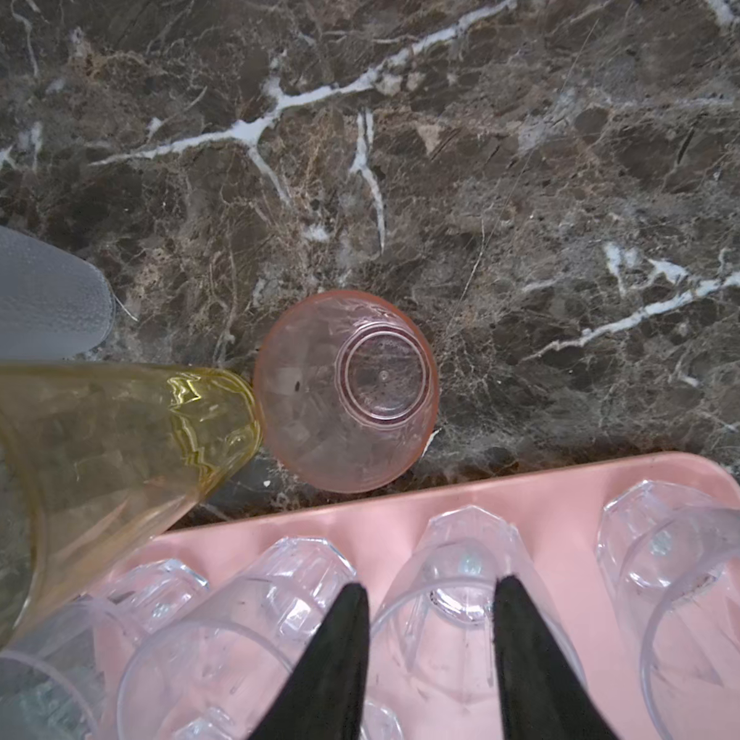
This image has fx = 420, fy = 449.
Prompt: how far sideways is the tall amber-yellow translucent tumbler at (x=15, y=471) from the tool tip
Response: Something like 10.6 centimetres left.

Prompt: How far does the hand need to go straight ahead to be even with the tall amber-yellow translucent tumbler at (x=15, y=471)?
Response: Something like 2.3 centimetres.

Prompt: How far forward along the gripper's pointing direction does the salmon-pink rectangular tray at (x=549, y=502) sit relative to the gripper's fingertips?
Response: Roughly 11.0 centimetres ahead of the tips.

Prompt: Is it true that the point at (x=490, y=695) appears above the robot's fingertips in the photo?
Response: No.

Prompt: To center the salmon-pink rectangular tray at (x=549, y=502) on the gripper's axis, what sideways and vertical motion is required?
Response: Go 6.7 centimetres right and 7.7 centimetres down.

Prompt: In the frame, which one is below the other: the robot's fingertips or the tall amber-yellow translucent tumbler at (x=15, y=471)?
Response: In the frame, the robot's fingertips are below the tall amber-yellow translucent tumbler at (x=15, y=471).

